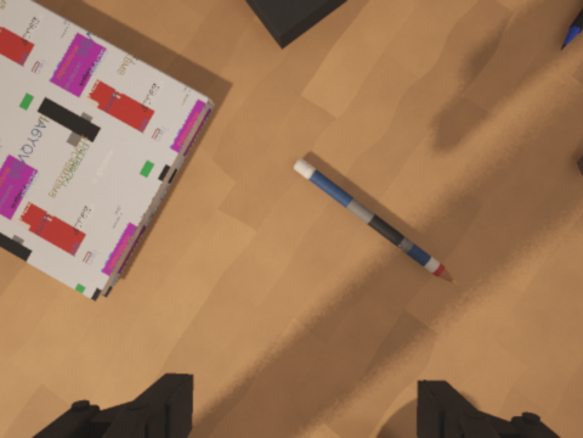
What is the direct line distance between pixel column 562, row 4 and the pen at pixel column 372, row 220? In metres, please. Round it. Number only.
0.19
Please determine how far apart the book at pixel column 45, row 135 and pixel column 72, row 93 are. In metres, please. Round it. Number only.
0.03
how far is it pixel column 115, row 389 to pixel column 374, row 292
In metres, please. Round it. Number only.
0.18
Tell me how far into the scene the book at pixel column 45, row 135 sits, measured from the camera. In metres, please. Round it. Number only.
0.27
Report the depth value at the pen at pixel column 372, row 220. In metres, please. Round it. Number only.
0.27
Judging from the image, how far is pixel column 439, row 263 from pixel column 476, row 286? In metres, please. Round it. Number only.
0.03
